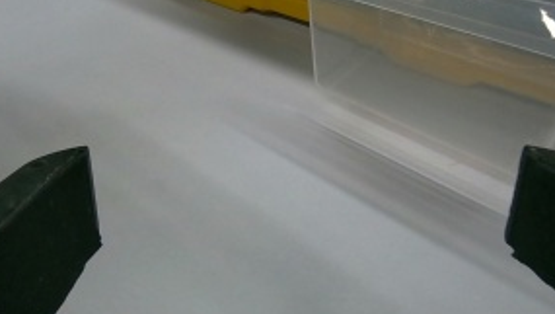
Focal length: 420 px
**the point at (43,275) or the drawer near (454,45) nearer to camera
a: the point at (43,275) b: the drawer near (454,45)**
a: the point at (43,275)

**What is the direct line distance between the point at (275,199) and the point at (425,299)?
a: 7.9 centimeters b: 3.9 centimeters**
a: 7.9 centimeters

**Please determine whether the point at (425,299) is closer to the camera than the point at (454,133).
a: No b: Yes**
b: Yes

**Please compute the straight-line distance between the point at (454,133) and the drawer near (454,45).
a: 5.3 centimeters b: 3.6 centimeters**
a: 5.3 centimeters

